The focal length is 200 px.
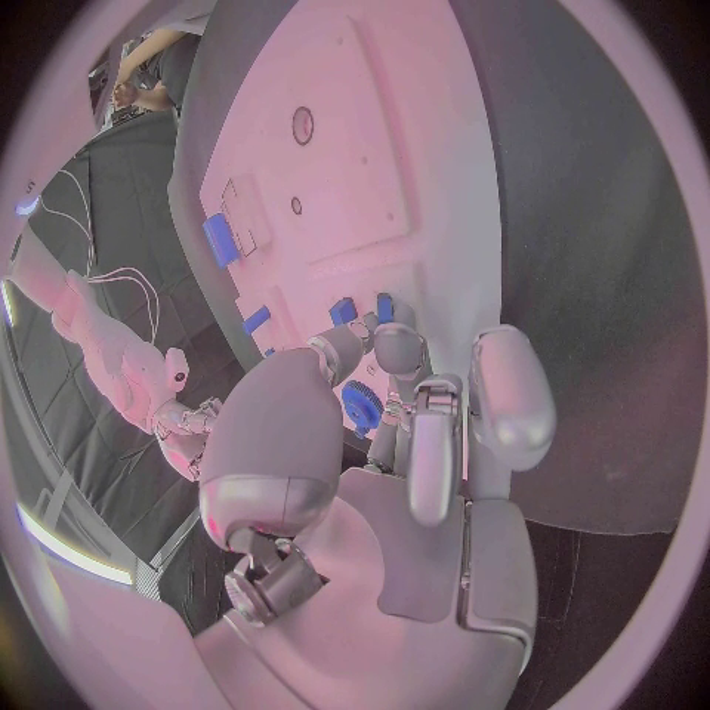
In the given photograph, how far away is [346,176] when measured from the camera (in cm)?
11.0

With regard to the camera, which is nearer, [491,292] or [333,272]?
[491,292]

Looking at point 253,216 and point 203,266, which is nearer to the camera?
point 253,216

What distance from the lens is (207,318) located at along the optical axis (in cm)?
103.6

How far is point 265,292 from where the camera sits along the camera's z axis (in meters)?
0.26

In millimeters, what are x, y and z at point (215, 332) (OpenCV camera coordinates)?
(-910, -122, 1075)

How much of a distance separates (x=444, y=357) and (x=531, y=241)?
8.7 cm

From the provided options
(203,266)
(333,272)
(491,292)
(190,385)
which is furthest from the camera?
(190,385)

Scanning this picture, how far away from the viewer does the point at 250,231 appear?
0.18m

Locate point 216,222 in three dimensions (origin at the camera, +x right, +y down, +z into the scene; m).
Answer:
(-0.204, -0.153, 0.221)

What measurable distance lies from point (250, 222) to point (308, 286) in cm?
8.6

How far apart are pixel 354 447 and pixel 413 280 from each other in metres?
0.33

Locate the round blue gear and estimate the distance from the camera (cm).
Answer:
[358, 407], 23.9 cm

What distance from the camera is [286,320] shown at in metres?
0.26

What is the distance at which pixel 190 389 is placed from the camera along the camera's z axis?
90.2 cm

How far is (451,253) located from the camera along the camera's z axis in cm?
10.4

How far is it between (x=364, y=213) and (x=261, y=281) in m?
0.20

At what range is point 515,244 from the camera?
8.5 cm
